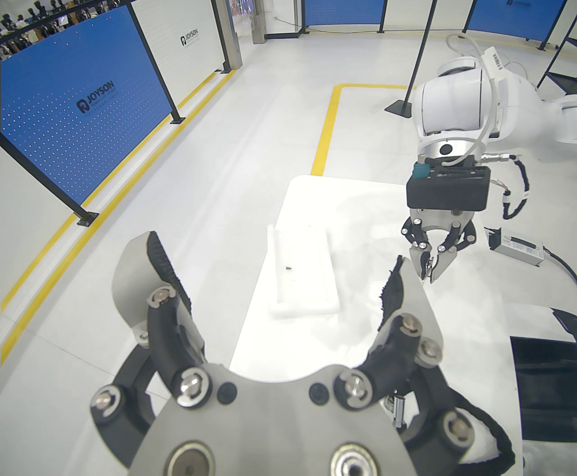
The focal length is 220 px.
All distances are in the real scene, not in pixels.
The spot at pixel <289, 210> and the spot at pixel <499, 307> sit about 59cm from each other.
The front-to-back separation from the spot at pixel <214, 289> back to the spot at pixel <218, 94> is 154cm.
Between the spot at pixel <193, 133> and the spot at pixel <499, 307>, the one that lies farther from the camera is the spot at pixel <193, 133>.
Relative to the camera, the spot at pixel <289, 210> sits at a depth of 70cm.
